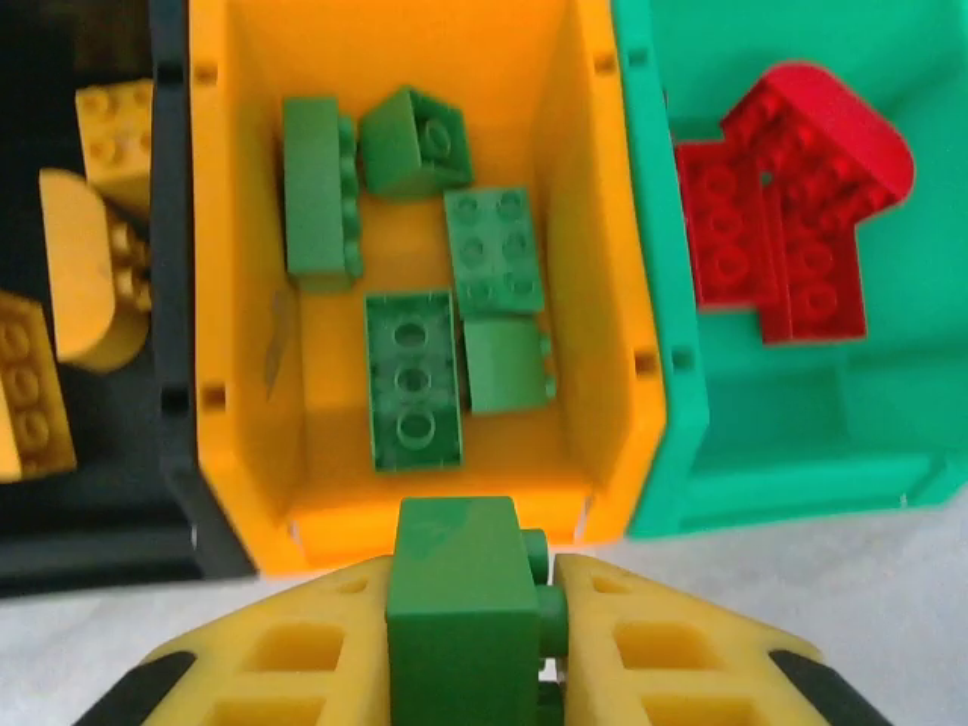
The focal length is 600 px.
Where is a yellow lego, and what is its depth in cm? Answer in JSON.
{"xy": [96, 256], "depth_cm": 19.4}
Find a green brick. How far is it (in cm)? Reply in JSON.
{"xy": [415, 401], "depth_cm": 20.7}
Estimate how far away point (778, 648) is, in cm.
6.2
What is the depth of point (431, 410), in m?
0.207
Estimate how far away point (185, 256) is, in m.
0.154
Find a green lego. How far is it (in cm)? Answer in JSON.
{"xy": [415, 150], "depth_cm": 20.9}
